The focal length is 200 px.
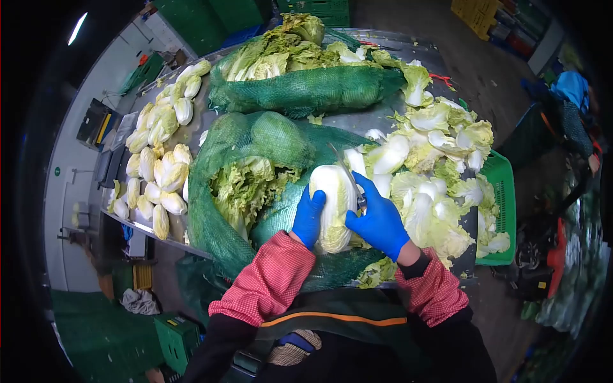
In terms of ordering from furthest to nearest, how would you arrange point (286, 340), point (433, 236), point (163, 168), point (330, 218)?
point (163, 168) > point (433, 236) > point (330, 218) > point (286, 340)

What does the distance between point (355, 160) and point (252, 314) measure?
44.0 cm

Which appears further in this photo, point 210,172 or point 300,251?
point 210,172

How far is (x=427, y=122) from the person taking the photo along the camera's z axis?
1.795 ft

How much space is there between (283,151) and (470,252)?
25.32 inches

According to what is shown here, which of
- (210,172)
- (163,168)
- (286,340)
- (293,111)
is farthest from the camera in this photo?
(163,168)

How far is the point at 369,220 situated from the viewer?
29.9 centimetres

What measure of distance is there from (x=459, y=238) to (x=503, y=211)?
0.593 meters

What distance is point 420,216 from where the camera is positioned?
16.49 inches

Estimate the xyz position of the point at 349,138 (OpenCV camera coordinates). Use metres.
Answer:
(0.092, -0.187, 0.575)

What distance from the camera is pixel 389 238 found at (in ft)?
0.941

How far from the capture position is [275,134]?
0.511 m

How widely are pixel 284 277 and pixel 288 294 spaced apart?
45 millimetres

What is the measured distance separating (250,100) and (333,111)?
0.905 ft

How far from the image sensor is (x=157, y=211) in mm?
613

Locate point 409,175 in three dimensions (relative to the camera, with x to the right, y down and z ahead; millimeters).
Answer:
(252, -64, 500)

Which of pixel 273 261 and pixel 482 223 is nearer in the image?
pixel 273 261

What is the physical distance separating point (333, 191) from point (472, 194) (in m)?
0.477

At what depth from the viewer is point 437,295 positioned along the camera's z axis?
255 millimetres

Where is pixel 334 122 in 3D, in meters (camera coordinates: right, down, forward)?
(0.053, -0.253, 0.613)

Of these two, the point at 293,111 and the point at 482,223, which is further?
the point at 482,223

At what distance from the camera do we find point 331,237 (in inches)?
13.37

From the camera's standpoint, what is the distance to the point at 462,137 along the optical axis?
19.38 inches
